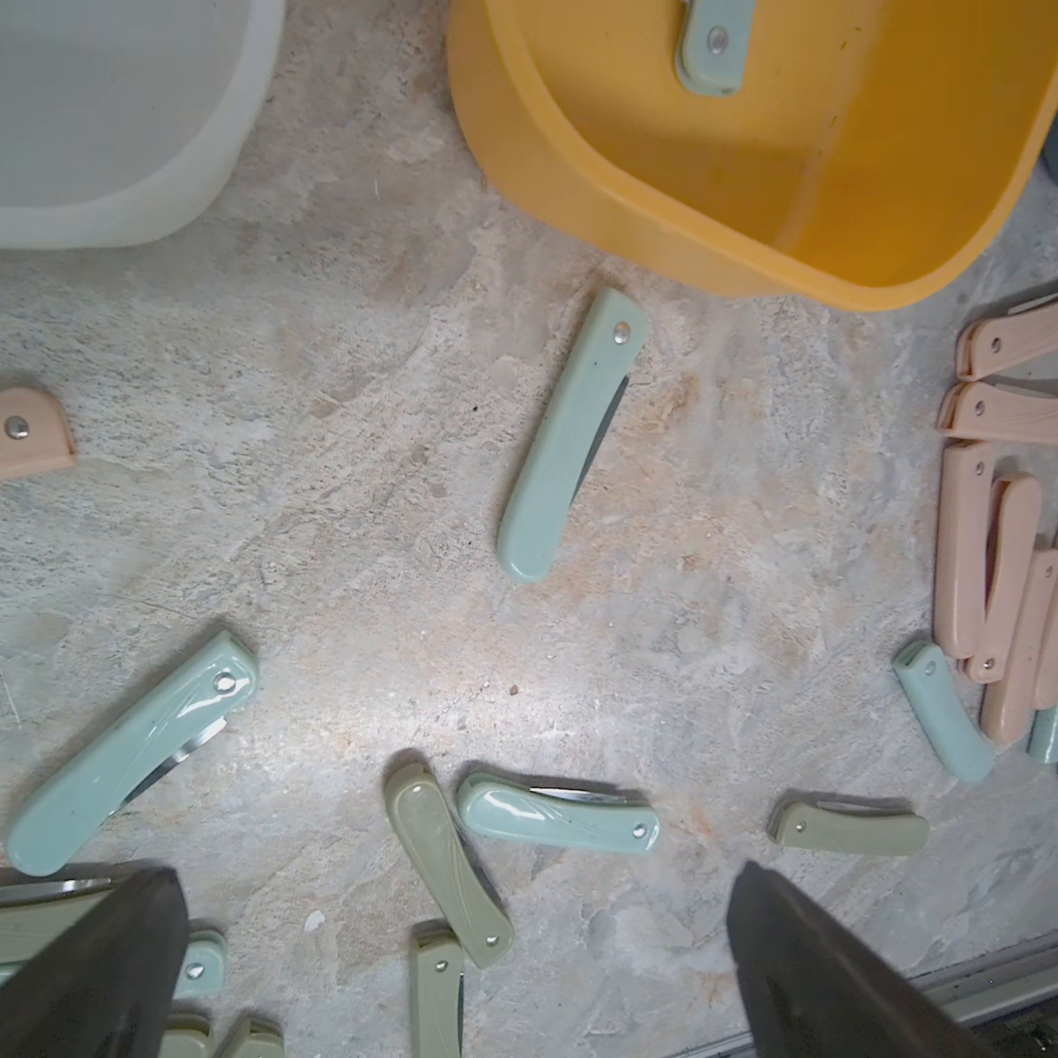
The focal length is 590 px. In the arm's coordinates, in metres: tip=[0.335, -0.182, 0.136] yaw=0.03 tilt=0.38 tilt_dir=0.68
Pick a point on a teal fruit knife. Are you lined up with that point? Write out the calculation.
Teal fruit knife: at (151, 740)
Spot straight below the gripper: (358, 619)
Gap right in the image ≈ -0.069 m
Gap up in the image ≈ -0.029 m
Image right, in the arm's axes = (cos(yaw), sin(yaw)) = (cos(0.03), sin(0.03)) = (1.000, 0.030)
Image up, in the arm's axes = (-sin(yaw), cos(yaw)) = (-0.030, 1.000)
Move = gap right * image right + gap up * image up = -0.069 * (1.000, 0.030) + (-0.029) * (-0.030, 1.000) = (-0.068, -0.031) m
New position = tip + move = (0.335, -0.182) + (-0.068, -0.031) = (0.267, -0.213) m
Distance to move = sqrt((-0.068)^2 + (-0.031)^2) = 0.075 m
Lined up (within 0.02 m)? 0.075 >= 0.02, so no
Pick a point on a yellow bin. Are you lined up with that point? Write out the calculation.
Yellow bin: at (832, 185)
Spot straight below the gripper: (358, 619)
Gap right in the image ≈ 0.171 m
Gap up in the image ≈ 0.138 m
Image right, in the arm's axes = (cos(yaw), sin(yaw)) = (cos(0.03), sin(0.03)) = (1.000, 0.030)
Image up, in the arm's axes = (-sin(yaw), cos(yaw)) = (-0.030, 1.000)
Move = gap right * image right + gap up * image up = 0.171 * (1.000, 0.030) + 0.138 * (-0.030, 1.000) = (0.167, 0.143) m
New position = tip + move = (0.335, -0.182) + (0.167, 0.143) = (0.502, -0.039) m
Distance to move = sqrt(0.167^2 + 0.143^2) = 0.220 m
Lined up (within 0.02 m)? 0.220 >= 0.02, so no
